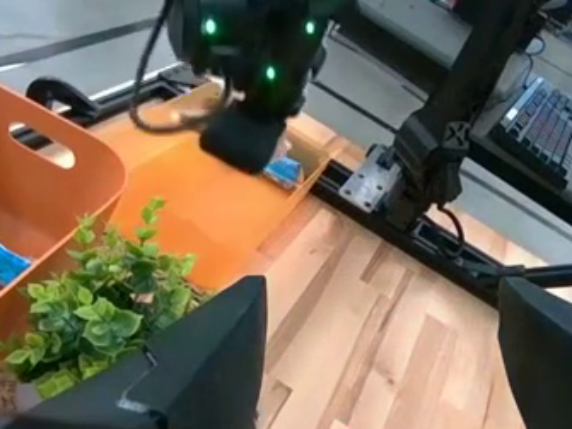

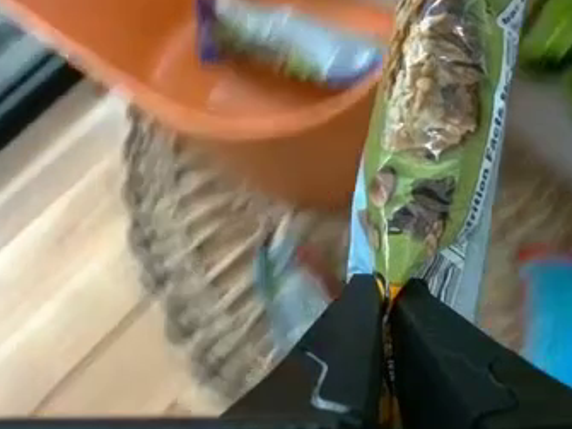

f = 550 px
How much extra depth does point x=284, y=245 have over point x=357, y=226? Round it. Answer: 14 centimetres
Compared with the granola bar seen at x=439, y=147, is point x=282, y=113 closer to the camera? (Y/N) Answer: N
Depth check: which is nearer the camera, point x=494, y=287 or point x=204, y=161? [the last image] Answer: point x=494, y=287
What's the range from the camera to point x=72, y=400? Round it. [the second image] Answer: 28 centimetres
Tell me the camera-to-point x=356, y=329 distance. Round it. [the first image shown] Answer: 57 centimetres
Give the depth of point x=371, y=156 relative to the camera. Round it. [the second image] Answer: 11 centimetres
